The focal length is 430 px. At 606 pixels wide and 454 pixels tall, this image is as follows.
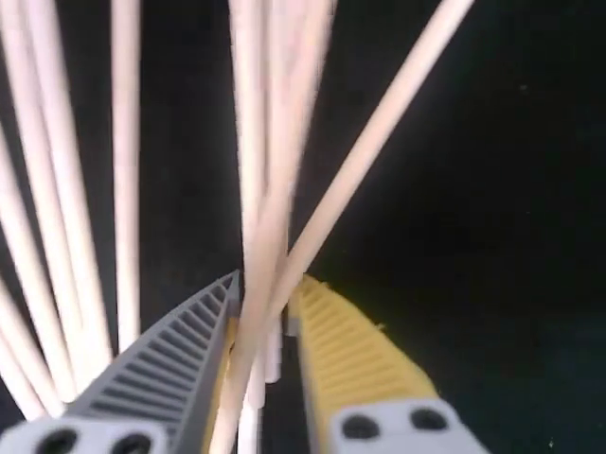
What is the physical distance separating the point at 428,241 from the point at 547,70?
0.052 m

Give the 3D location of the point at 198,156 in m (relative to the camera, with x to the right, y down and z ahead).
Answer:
(-0.026, -0.018, 0.120)

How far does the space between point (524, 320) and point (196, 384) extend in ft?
0.318

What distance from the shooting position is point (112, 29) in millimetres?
111

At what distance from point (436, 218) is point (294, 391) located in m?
0.069

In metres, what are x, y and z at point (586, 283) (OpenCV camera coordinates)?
(0.084, 0.018, 0.124)

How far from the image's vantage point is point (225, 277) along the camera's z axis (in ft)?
0.412

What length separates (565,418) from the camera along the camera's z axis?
0.137 metres

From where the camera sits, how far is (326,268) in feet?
0.422

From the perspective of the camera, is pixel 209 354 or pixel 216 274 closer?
pixel 209 354

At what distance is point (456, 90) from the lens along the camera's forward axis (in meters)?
0.110

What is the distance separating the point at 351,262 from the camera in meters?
0.127

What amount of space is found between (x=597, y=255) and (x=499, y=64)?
61mm

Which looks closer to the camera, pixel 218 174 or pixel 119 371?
pixel 119 371

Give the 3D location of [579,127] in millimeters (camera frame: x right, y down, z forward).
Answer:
(74, -24, 111)

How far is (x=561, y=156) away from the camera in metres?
0.114

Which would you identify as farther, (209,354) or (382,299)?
(382,299)

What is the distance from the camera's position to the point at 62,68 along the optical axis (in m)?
0.113

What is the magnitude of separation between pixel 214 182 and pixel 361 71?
50mm

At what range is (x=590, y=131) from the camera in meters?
0.111
